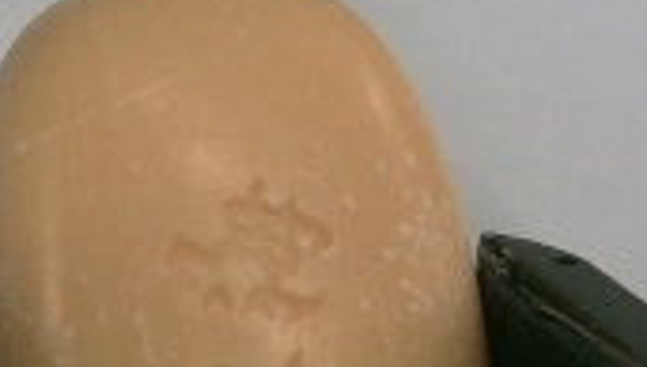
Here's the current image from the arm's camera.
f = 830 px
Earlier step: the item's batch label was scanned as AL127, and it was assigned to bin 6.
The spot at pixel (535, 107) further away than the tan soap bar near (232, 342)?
yep
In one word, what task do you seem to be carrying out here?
Grasping
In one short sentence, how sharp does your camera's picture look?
The picture looks soft and slightly blurry.
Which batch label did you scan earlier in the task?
Batch label AL127
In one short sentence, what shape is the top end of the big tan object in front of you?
Its top end is smoothly rounded.
